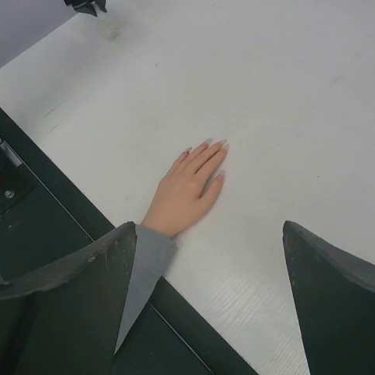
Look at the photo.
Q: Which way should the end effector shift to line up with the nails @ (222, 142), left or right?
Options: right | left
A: right
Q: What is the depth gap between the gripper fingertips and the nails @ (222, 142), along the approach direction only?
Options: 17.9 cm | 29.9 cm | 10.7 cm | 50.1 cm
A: 29.9 cm
